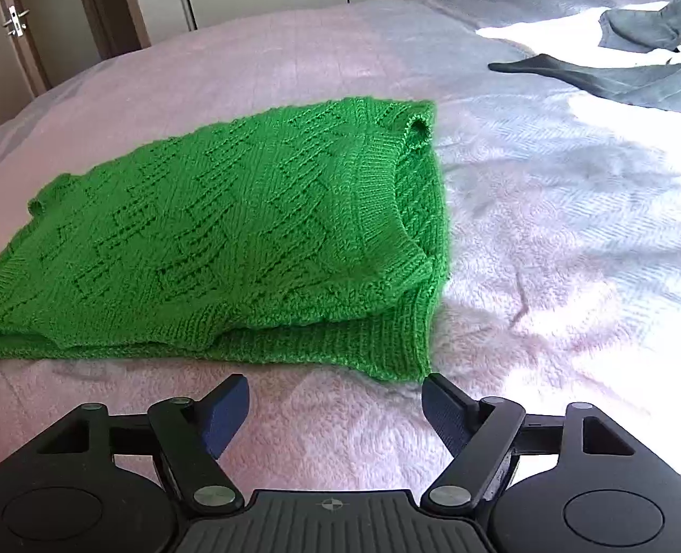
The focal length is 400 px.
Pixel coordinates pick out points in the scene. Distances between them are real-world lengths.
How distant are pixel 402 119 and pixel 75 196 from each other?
33.3 cm

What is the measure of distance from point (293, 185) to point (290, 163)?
30mm

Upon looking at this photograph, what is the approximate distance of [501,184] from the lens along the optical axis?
287mm

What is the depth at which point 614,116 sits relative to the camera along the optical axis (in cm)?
32.5

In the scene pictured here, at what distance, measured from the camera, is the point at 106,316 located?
8.85 inches

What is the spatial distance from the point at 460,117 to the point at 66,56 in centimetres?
325.2

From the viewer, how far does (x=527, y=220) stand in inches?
10.16

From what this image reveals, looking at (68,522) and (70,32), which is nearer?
(68,522)

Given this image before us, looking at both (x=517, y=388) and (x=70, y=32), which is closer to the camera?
(x=517, y=388)

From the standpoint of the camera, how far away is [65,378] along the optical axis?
21.0cm

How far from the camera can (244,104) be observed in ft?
1.683

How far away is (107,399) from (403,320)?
17.6 centimetres

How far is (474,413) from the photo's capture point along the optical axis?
9.3 cm

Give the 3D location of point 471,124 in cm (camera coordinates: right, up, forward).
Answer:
(12.6, 14.6, 35.2)

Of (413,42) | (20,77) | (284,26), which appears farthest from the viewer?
(20,77)

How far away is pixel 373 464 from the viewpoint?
6.56 inches

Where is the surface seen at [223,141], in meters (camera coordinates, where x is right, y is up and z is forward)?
(-0.106, 0.123, 0.341)

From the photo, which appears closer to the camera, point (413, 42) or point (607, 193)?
point (607, 193)

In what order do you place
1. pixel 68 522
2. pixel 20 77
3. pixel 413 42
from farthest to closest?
pixel 20 77, pixel 413 42, pixel 68 522

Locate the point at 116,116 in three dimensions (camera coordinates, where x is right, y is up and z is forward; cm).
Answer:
(-41.4, 30.1, 62.0)

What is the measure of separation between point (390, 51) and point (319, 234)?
516 millimetres

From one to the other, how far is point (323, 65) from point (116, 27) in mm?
2716

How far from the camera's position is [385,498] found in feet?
0.189
